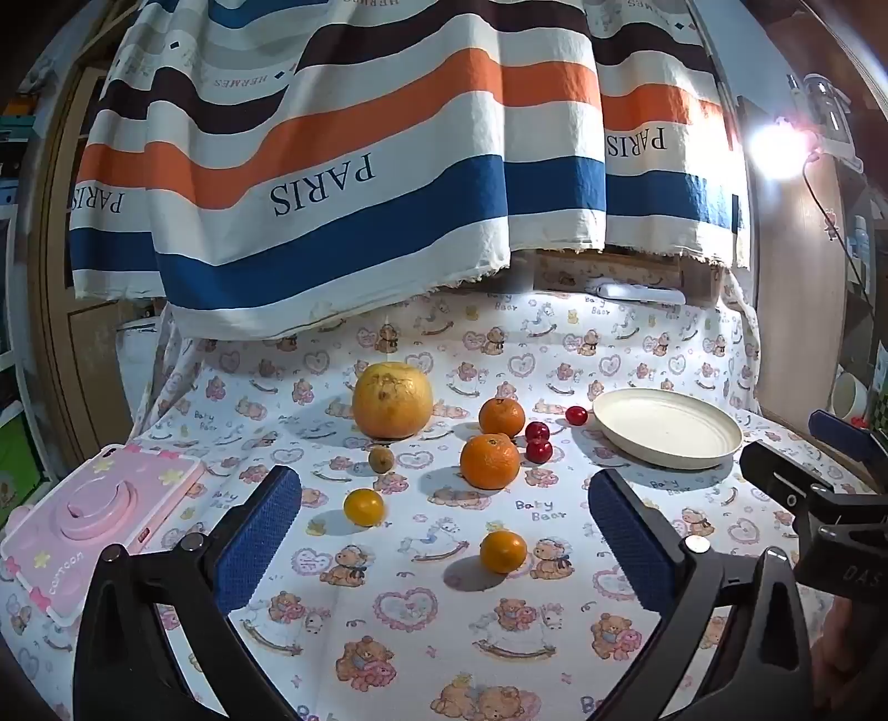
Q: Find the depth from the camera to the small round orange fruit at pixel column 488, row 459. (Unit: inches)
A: 10 inches
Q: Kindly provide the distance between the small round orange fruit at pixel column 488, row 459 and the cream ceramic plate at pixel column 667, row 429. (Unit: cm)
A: 25 centimetres
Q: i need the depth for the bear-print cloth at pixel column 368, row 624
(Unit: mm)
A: 146 millimetres
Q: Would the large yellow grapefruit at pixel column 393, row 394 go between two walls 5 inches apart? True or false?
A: true
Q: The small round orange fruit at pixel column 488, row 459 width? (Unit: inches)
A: 2 inches
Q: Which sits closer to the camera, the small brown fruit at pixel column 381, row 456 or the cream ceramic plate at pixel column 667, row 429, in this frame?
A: the small brown fruit
